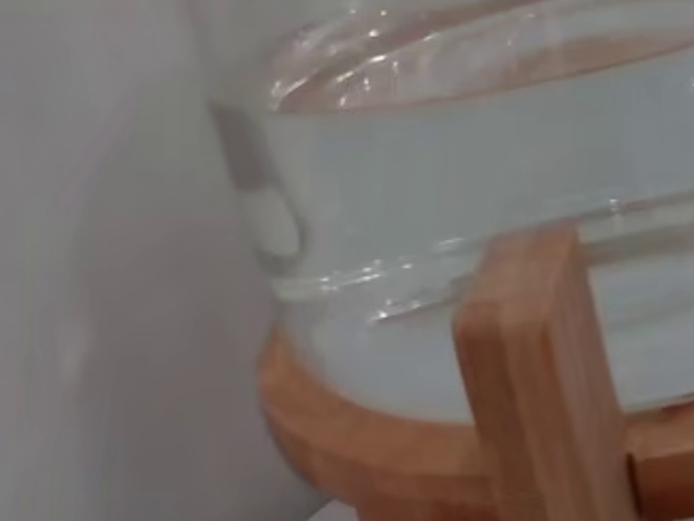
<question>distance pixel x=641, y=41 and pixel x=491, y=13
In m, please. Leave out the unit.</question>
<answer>0.026</answer>
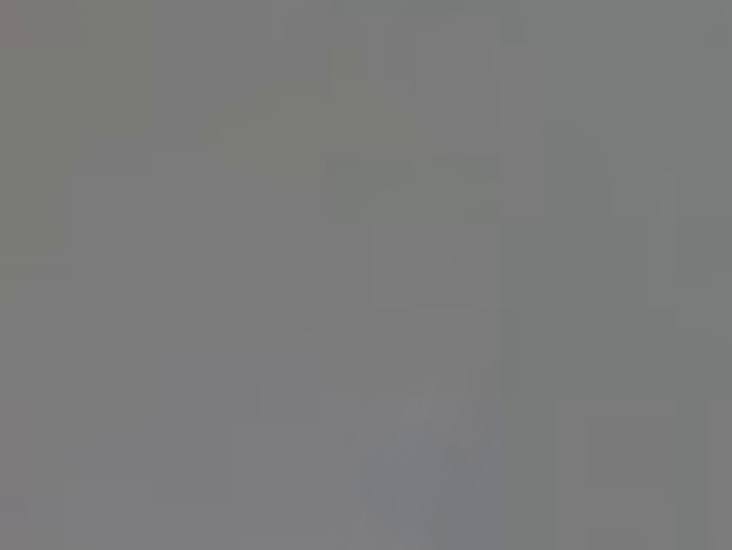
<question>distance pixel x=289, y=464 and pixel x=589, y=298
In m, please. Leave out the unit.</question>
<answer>0.088</answer>
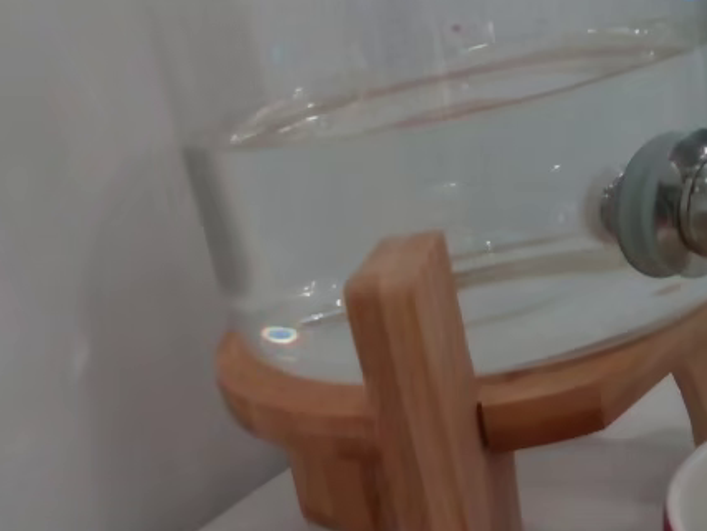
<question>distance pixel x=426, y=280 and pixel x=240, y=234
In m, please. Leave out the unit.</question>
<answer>0.073</answer>
